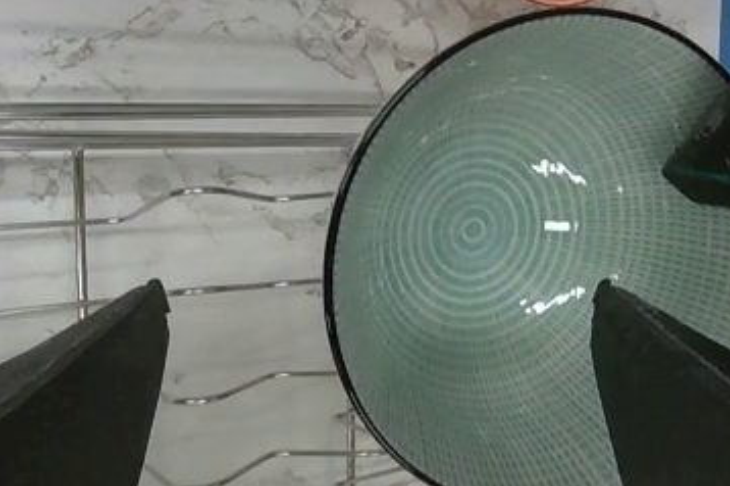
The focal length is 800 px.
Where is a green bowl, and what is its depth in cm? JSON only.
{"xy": [504, 188], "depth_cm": 21.6}
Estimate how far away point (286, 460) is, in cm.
36.1
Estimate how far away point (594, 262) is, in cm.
22.0
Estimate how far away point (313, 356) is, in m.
0.364
